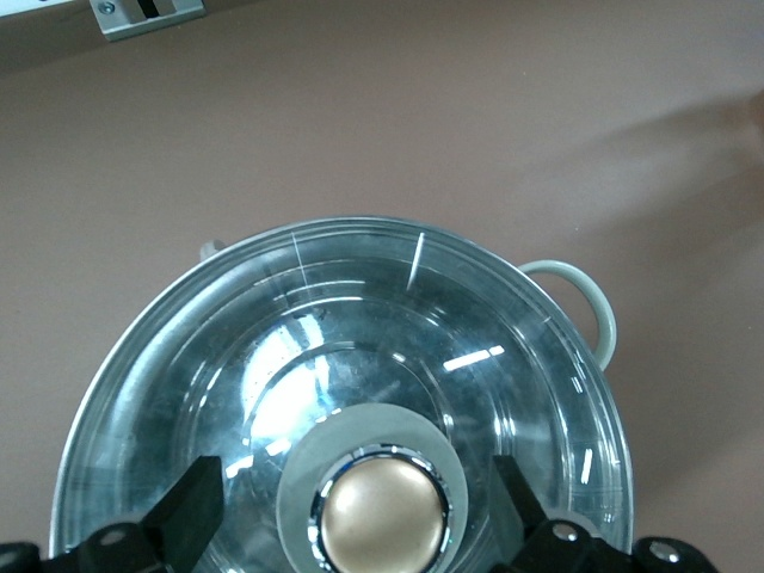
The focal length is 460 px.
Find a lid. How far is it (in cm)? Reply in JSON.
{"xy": [314, 319], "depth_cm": 20.5}
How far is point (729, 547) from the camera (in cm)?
35.4
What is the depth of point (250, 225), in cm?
35.6
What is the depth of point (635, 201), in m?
0.402
